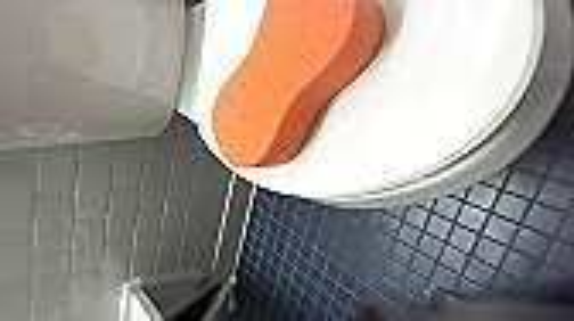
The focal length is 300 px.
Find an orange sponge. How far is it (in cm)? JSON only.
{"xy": [319, 42], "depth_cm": 27.3}
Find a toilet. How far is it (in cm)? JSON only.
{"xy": [445, 107], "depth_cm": 26.6}
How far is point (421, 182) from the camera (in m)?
0.300
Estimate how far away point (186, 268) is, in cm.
104.8
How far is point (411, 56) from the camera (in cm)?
28.1
